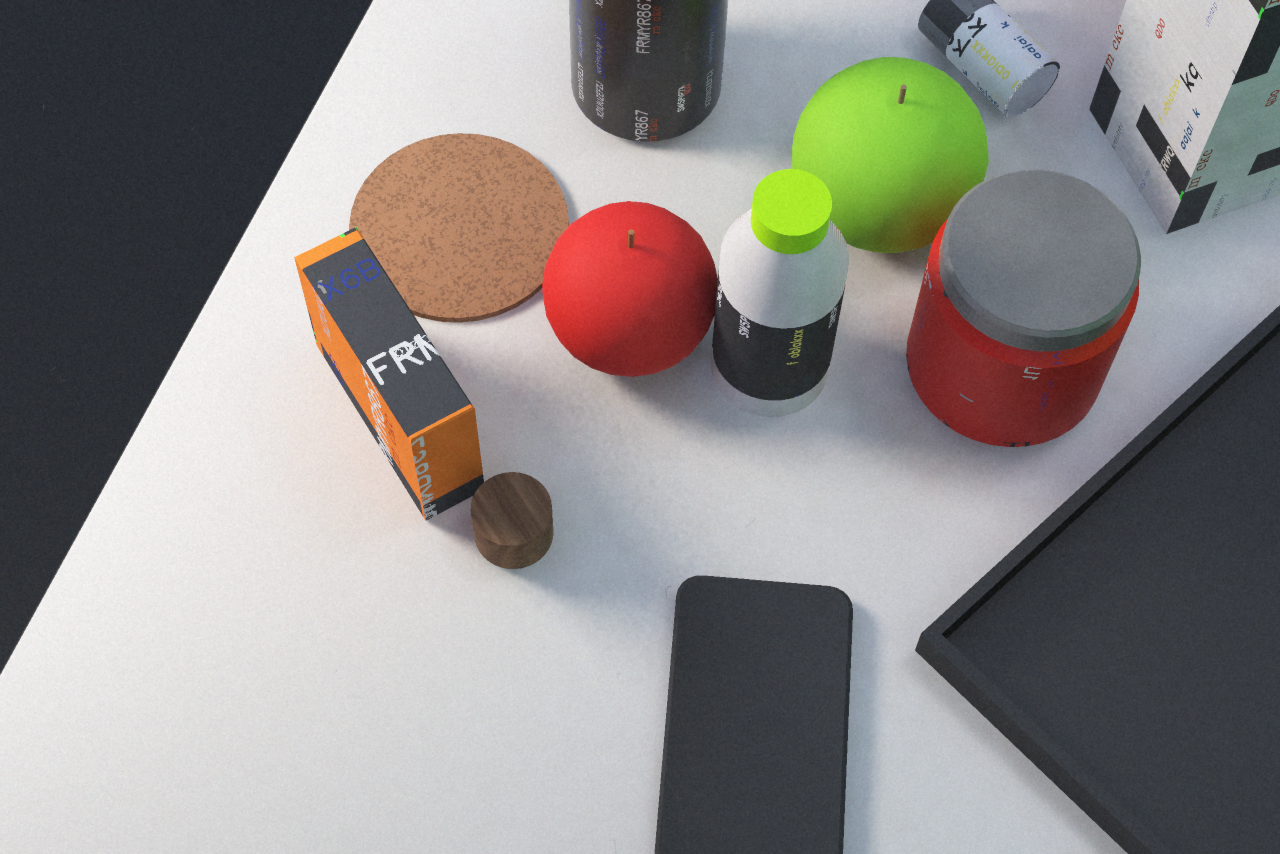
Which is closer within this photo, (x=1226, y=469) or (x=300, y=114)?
(x=1226, y=469)

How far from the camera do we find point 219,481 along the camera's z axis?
33.89 inches

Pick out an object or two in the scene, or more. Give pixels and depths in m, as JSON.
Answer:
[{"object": "coaster", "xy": [461, 224], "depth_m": 0.916}, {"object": "cylinder", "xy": [512, 520], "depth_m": 0.828}]

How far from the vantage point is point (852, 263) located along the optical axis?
0.914 m

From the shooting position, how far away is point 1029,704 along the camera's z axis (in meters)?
0.817

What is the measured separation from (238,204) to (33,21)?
0.296m

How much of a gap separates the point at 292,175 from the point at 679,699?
0.999 feet

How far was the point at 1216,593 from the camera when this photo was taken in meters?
0.839

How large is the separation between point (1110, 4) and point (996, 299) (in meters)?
0.255

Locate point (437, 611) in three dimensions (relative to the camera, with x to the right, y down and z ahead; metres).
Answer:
(-0.082, 0.075, 0.835)

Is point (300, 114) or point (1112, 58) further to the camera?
point (300, 114)

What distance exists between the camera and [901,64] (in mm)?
874

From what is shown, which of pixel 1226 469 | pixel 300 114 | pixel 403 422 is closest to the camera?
pixel 403 422

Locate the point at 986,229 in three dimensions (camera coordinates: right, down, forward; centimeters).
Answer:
(13.6, -7.7, 81.1)

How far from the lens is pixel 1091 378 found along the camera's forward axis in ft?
2.720

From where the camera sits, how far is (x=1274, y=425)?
875 millimetres

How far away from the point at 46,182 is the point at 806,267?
1259 millimetres

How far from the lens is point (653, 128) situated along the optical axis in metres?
0.926
